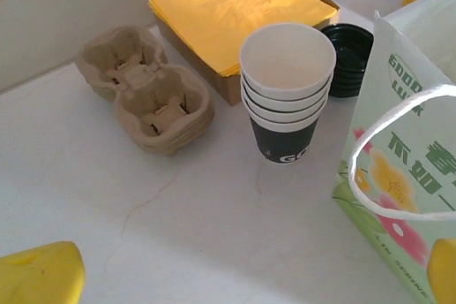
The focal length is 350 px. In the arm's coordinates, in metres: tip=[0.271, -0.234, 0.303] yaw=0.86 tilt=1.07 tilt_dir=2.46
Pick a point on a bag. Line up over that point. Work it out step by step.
Bag: pixel (443, 169)
Going straight down, the gripper lands: below the picture
Offset right in the picture ≈ 0.104 m
Offset up in the picture ≈ 0.070 m
Picture right, in the arm's axes = (cos(yaw), sin(yaw)) = (cos(0.86), sin(0.86)) = (0.652, 0.758)
Picture up, in the arm's axes = (-sin(yaw), cos(yaw)) = (-0.758, 0.652)
Move = offset right × picture right + offset up × picture up = 0.104 × (0.652, 0.758) + 0.070 × (-0.758, 0.652) = (0.015, 0.124) m
New position = tip + move = (0.271, -0.234) + (0.015, 0.124) = (0.286, -0.110) m
Length of the move = √(0.015² + 0.124²) = 0.125 m
Lined up to begin with (within 0.02 m)? 0.125 ≥ 0.02, so no
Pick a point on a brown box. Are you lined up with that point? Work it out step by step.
Brown box: pixel (227, 86)
Going straight down, the gripper lands: below the picture
Offset right in the picture ≈ -0.045 m
Offset up in the picture ≈ 0.283 m
Picture right, in the arm's axes = (cos(yaw), sin(yaw)) = (cos(0.86), sin(0.86)) = (0.652, 0.758)
Picture up, in the arm's axes = (-sin(yaw), cos(yaw)) = (-0.758, 0.652)
Move = offset right × picture right + offset up × picture up = -0.045 × (0.652, 0.758) + 0.283 × (-0.758, 0.652) = (-0.244, 0.150) m
New position = tip + move = (0.271, -0.234) + (-0.244, 0.150) = (0.027, -0.084) m
Length of the move = √((-0.244)² + 0.150²) = 0.286 m
Lined up (within 0.02 m)? 0.286 ≥ 0.02, so no
